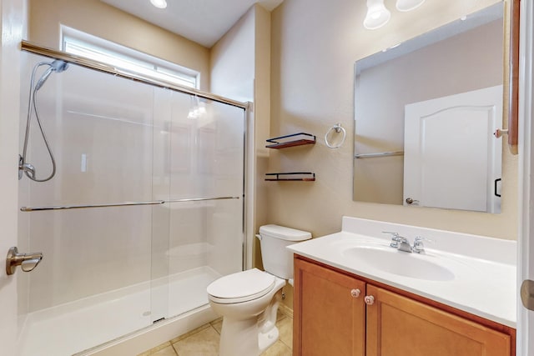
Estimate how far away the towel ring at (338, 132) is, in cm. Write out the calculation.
Edge pixels: (335, 124), (335, 148)
True span ≈ 17.2 cm
Apparent span = 148 - 124 = 24 px
Focal length ≈ 220 px
Distance from the camera = focal length · true span / apparent span = 220 · 17.2 / 24 = 157.7 cm
